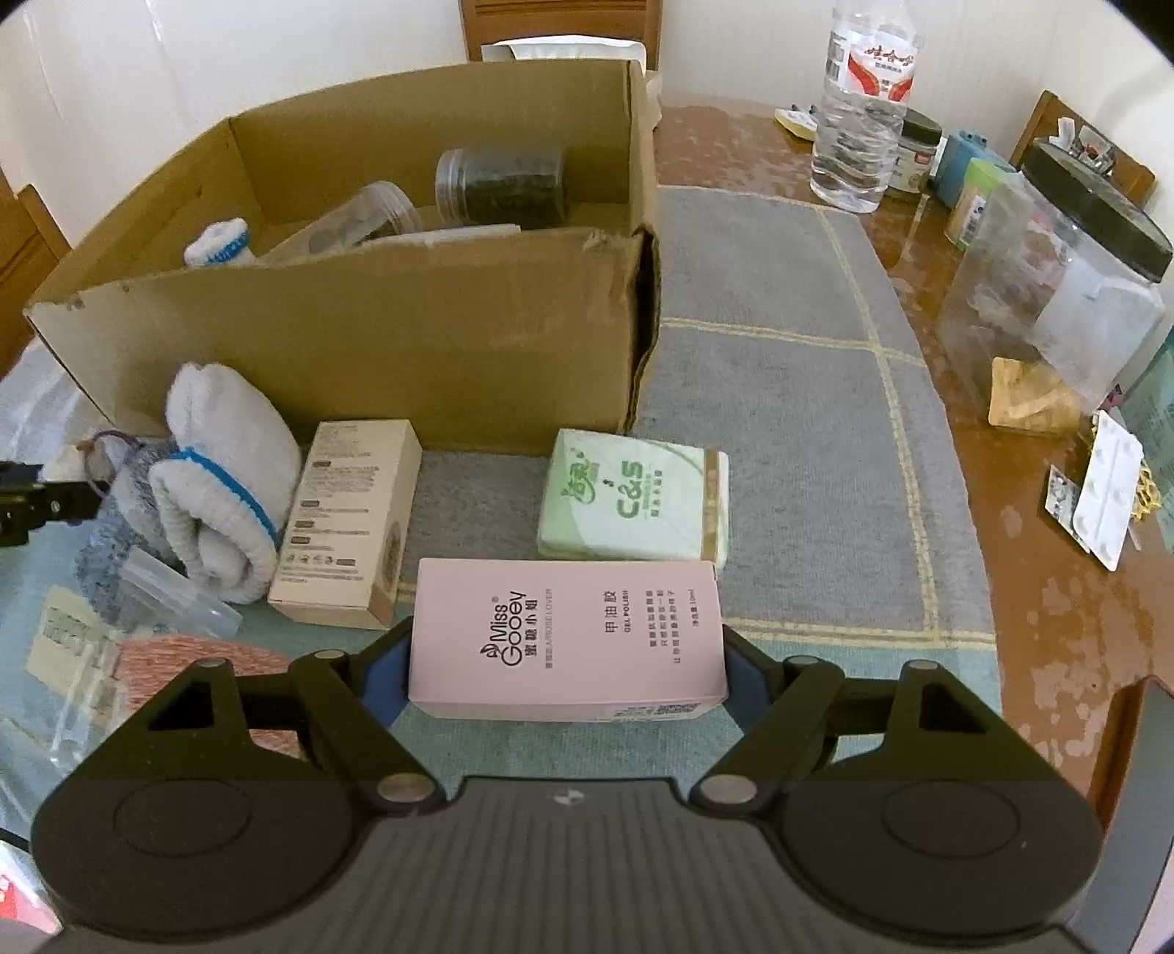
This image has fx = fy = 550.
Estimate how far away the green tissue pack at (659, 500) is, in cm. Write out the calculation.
True size ≈ 6.3 cm
Opposite edges: (543, 492), (727, 505)
Size in the image = √((727 - 543)² + (505 - 492)²) = 184 px
Distance = focal length · true size / size in the image = 550 · 6.3 / 184 = 18.8 cm
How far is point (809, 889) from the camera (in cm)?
3.7
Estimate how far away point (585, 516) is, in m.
0.178
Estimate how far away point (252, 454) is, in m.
0.165
